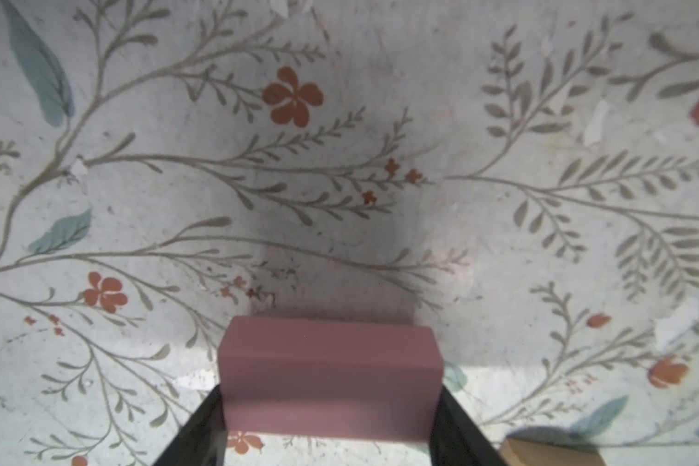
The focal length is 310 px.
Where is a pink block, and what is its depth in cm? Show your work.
Pixel: (328, 379)
Endpoints: (219, 371), (441, 384)
Size in pixels = √((441 - 219)² + (384 - 371)²) = 222 px
True size ≈ 6.0 cm
Distance = focal length × true size / size in pixels = 310 × 6.0 / 222 = 8.4 cm
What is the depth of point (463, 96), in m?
0.078
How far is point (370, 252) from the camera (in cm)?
9.4
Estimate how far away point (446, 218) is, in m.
0.089
